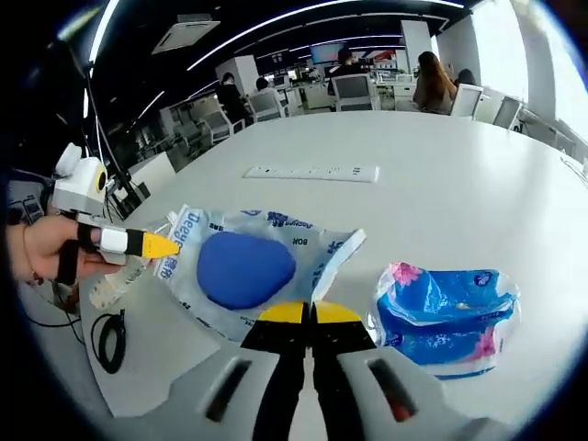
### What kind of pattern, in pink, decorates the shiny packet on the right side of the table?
Floral

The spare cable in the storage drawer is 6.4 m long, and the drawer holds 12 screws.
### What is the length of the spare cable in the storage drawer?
6.4 m

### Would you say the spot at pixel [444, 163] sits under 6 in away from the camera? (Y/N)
N

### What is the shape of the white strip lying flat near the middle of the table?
Long, thin rectangle

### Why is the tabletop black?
The tabletop is not black; it is white.

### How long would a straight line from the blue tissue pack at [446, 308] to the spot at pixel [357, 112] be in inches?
About 33.0 in, straight-line.

